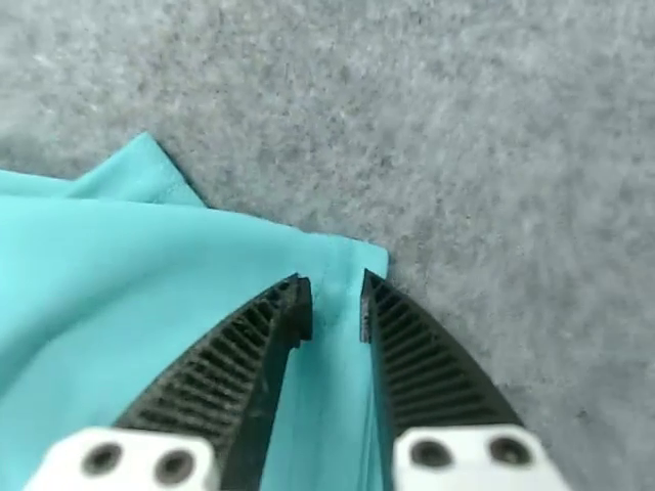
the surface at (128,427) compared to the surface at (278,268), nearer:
surface at (128,427)
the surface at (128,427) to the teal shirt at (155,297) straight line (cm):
6.4
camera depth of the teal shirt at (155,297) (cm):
14.2
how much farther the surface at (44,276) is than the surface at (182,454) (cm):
6.6
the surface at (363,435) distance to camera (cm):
14.2
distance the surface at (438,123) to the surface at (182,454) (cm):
10.4
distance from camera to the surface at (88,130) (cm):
14.3
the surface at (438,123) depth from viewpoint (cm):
13.2
